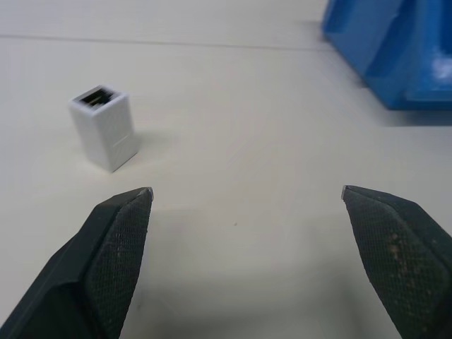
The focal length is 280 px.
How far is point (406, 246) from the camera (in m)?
0.067
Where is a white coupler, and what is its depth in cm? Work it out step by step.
Pixel: (104, 128)
Opposite edges: (92, 88), (122, 165)
Size in the image = sqrt((122 - 92)^2 + (165 - 88)^2) = 83 px
True size: about 4.0 cm
Depth = focal length * true size / size in the image = 280 * 4.0 / 83 = 13.5 cm
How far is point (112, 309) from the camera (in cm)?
6.6
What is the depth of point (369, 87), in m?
0.225
